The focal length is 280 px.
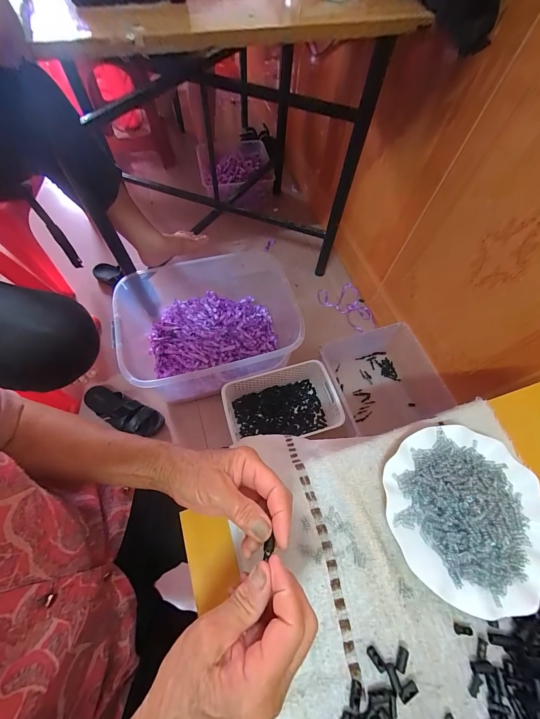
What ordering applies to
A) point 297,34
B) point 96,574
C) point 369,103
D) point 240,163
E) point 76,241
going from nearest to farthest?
point 96,574
point 297,34
point 369,103
point 76,241
point 240,163

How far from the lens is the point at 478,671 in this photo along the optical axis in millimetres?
270

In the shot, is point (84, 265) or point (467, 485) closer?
point (467, 485)

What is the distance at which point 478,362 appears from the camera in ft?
2.223

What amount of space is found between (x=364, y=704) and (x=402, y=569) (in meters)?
0.116

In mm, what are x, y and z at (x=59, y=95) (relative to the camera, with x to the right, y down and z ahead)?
(-398, -500, 536)

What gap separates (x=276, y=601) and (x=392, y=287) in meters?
0.889

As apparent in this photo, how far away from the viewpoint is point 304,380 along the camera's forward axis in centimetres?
91.4

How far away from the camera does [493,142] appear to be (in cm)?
54.4

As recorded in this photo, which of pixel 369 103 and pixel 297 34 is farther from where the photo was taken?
pixel 369 103

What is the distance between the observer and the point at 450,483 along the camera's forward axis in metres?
0.317

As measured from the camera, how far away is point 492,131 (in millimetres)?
537

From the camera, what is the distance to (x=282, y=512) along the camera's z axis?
0.807 ft

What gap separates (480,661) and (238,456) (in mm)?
309

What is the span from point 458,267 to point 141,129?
5.086ft

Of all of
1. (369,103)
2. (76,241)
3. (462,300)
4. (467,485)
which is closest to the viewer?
(467,485)

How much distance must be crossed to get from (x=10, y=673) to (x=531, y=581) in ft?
1.546

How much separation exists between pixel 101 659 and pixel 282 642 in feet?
0.801

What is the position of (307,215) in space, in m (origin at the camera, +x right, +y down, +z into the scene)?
(0.172, -0.654, 1.288)

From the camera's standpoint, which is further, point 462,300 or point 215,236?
point 215,236

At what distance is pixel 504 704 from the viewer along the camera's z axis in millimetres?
260

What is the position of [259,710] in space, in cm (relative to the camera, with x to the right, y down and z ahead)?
(-0.6, 20.5, 16.6)

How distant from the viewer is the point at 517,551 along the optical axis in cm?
29.9
